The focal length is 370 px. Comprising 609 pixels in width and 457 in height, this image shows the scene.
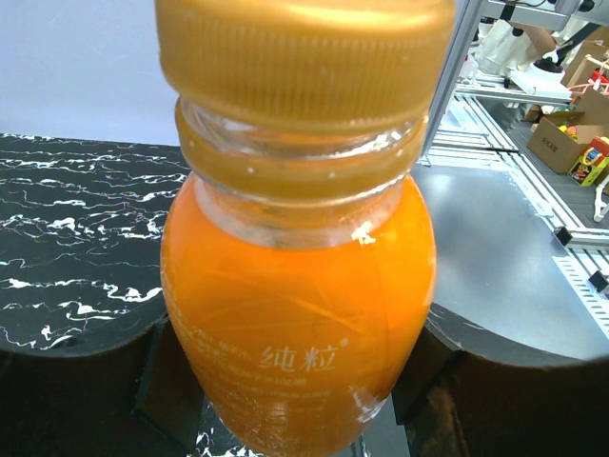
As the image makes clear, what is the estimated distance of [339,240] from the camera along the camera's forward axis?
0.070 m

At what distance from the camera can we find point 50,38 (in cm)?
69.5

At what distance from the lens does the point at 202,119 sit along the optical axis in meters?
0.060

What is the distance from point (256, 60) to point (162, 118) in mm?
848

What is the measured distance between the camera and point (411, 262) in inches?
3.09

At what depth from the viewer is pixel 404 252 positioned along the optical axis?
77 millimetres

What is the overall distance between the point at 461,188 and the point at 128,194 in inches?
26.56

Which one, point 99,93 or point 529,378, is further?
point 99,93

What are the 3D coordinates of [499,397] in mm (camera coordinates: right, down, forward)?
(33, 28, 63)

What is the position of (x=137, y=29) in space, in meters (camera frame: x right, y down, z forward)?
(-0.317, -0.382, 0.691)

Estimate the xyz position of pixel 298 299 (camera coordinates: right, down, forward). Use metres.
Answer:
(-0.001, 0.013, 0.071)

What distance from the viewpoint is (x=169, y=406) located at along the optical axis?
9.2 centimetres

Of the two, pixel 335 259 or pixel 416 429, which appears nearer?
pixel 335 259

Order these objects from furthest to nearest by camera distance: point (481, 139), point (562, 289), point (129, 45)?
point (481, 139), point (129, 45), point (562, 289)

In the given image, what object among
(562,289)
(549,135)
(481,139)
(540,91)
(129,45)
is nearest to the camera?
(562,289)

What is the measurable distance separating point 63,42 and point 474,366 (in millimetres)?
891

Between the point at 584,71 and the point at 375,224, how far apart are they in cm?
357.6

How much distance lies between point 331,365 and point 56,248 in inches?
24.48

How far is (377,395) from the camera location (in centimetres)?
9.6

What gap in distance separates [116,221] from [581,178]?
9.410ft

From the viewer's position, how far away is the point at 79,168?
2.327 feet

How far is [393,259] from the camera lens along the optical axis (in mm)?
75

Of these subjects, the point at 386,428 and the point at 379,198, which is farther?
the point at 386,428
